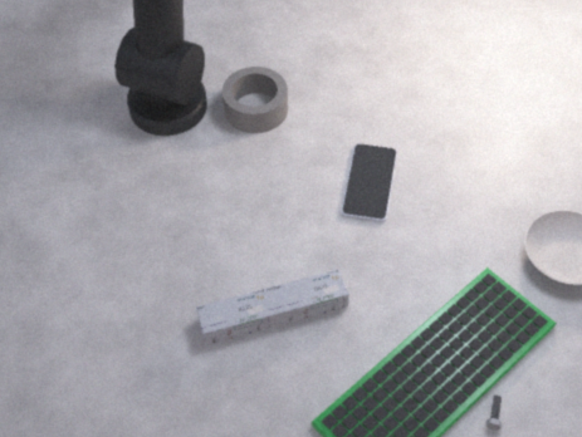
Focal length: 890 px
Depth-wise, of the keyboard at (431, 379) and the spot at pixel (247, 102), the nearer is the keyboard at (431, 379).
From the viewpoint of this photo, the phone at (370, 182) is 1.42 metres away.
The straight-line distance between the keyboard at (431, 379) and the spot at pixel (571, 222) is 0.35 metres.
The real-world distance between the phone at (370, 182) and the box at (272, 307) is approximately 0.29 metres.
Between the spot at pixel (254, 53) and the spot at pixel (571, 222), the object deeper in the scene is the spot at pixel (254, 53).
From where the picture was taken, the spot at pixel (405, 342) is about 1.25 metres away.
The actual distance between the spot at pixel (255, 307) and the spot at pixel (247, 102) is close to 0.43 metres.
